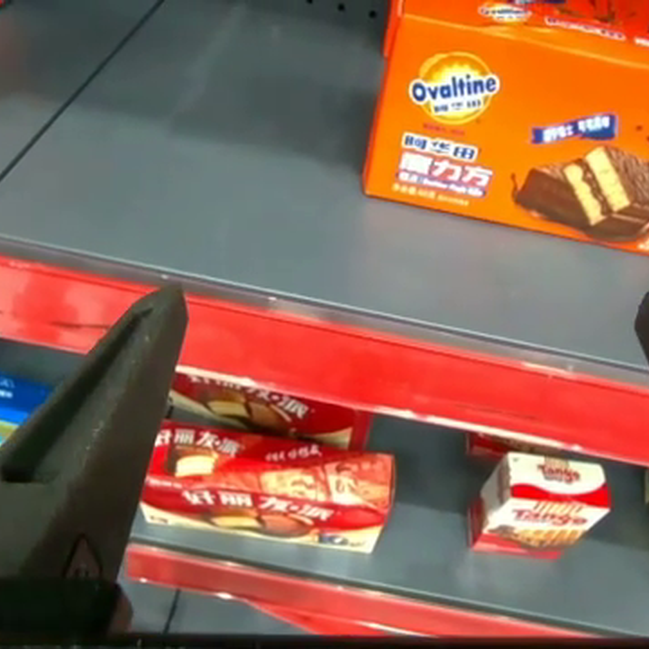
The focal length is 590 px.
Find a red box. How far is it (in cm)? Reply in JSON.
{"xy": [543, 502], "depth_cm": 54.1}
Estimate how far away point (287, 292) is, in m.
0.270
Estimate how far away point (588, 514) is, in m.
0.554
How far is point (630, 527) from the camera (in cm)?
67.5
